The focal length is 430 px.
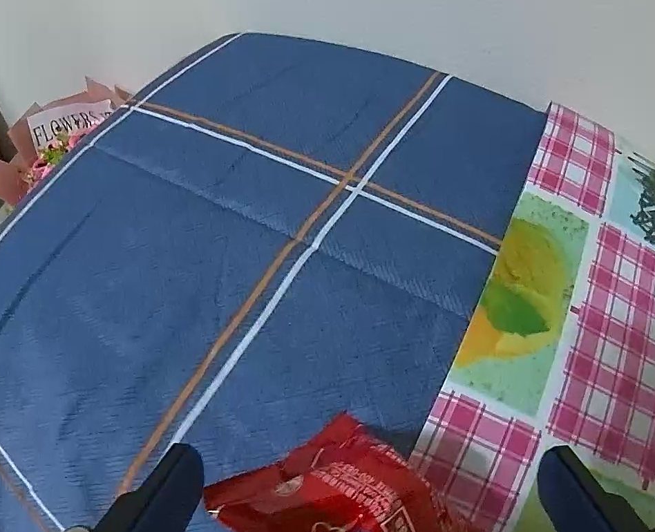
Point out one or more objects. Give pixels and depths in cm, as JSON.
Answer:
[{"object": "pink checked cloth", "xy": [640, 340], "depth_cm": 16.7}, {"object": "blue cloth", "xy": [177, 299], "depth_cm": 19.7}, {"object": "pink flower bouquet", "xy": [56, 144], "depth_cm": 52.5}]

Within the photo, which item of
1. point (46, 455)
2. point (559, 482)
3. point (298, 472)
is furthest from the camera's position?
point (46, 455)

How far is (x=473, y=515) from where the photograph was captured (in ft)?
0.447

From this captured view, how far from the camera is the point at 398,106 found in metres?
0.280

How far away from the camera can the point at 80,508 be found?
0.138 metres

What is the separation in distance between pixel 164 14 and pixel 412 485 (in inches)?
18.84

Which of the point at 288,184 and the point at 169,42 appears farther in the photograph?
the point at 169,42

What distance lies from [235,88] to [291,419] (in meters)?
0.249

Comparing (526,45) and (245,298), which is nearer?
(245,298)

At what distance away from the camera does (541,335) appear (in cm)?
17.4

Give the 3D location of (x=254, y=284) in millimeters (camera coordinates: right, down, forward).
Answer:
(-35, 8, 200)

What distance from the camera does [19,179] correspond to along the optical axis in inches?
20.45

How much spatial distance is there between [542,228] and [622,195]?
66 millimetres

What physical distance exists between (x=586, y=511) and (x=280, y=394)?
12.6 cm

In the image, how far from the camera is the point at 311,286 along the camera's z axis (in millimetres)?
198

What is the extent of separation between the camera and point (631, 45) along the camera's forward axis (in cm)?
19.7

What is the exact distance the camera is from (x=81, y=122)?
0.505 meters

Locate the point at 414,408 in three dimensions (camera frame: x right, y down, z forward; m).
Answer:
(0.035, 0.058, 0.163)
